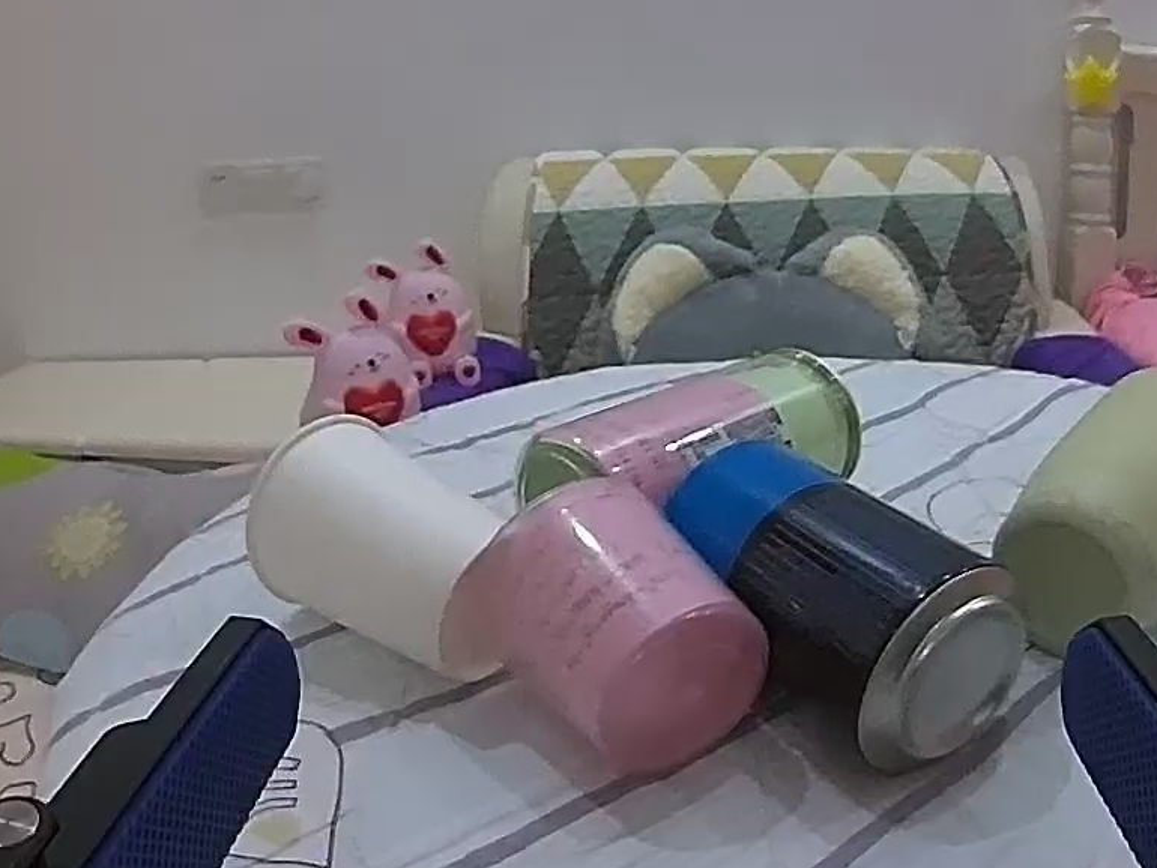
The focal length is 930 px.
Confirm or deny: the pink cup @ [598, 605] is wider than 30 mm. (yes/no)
yes

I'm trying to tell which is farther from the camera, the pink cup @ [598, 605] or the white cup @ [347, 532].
the white cup

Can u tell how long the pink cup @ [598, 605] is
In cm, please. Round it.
~8 cm

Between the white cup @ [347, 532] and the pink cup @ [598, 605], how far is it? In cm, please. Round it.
~9 cm

